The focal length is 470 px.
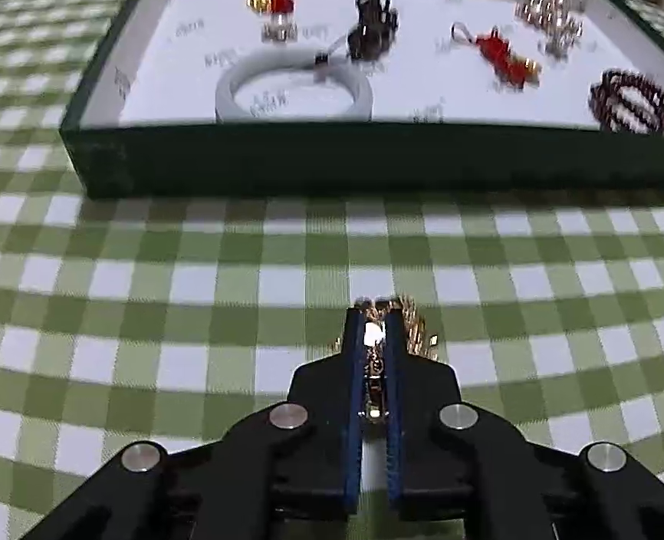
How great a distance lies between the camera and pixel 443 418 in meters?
0.078

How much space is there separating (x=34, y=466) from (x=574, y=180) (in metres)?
0.225

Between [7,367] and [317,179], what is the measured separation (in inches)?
4.96

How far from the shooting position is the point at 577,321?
149 millimetres

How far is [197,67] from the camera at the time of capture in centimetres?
21.2

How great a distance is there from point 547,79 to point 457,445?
23.7cm

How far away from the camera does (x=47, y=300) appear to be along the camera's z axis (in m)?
0.138

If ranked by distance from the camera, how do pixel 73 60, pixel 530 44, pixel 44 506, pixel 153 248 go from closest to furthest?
1. pixel 44 506
2. pixel 153 248
3. pixel 73 60
4. pixel 530 44

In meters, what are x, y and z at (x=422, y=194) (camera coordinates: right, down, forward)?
(0.035, -0.029, 0.177)

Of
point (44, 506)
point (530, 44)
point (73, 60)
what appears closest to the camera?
point (44, 506)

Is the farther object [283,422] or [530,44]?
[530,44]

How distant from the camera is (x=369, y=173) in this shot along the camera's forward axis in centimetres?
16.5

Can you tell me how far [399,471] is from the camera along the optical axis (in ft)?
0.233

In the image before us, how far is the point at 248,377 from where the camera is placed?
0.435 ft

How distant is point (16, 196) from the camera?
0.527 feet

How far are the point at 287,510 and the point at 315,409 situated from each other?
0.021 m

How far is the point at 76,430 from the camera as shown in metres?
0.117

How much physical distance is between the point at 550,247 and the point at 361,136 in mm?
84

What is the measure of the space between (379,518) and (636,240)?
0.505 ft

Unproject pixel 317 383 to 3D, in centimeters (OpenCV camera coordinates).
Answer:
(-0.3, 2.3, 9.2)

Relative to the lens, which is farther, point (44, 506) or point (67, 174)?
point (67, 174)

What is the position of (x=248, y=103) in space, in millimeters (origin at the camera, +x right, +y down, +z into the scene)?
(-38, -72, 197)

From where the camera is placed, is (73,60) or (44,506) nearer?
(44,506)
